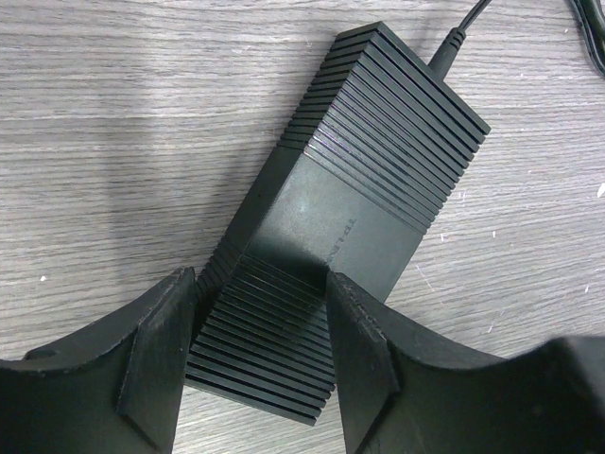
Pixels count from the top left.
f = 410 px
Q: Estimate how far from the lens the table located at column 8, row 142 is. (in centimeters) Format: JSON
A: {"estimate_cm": 12.0}
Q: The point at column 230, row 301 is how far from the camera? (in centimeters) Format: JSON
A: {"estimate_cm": 13.7}
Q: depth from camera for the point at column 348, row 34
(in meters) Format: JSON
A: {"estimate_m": 0.149}
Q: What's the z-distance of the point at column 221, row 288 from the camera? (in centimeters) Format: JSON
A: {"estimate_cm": 13.6}
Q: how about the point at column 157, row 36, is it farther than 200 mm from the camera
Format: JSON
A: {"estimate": false}
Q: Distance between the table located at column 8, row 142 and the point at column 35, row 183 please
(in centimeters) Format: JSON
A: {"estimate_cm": 1.5}
